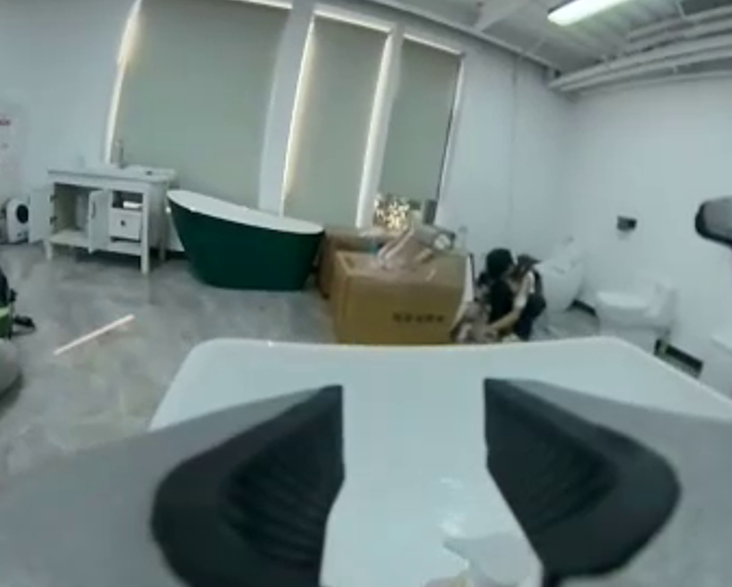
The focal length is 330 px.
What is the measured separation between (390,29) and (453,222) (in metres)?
2.22

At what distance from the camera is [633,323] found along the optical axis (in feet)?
7.02

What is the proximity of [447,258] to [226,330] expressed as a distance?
146.6 centimetres

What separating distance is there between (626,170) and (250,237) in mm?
3695

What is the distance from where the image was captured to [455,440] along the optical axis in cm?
82.0

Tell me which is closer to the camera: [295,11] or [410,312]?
[410,312]

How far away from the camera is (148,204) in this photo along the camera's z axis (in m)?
2.38

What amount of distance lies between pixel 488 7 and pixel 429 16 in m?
0.59

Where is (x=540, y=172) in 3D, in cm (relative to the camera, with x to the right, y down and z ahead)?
(215.8, -144.4, 351.9)

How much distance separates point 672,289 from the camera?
213.2 cm

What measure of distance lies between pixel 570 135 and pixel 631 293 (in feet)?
7.11

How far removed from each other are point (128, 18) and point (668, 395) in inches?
180.94

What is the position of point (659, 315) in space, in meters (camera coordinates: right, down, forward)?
(2.382, 0.302, 2.147)

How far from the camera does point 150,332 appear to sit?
184.4 cm

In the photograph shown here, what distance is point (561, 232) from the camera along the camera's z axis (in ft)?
12.00

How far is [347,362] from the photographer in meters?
0.90

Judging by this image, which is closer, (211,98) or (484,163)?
(211,98)

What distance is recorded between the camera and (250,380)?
847 millimetres

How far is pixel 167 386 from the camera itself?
147.4cm

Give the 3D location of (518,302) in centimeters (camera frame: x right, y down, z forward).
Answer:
(107.3, 9.1, 220.6)
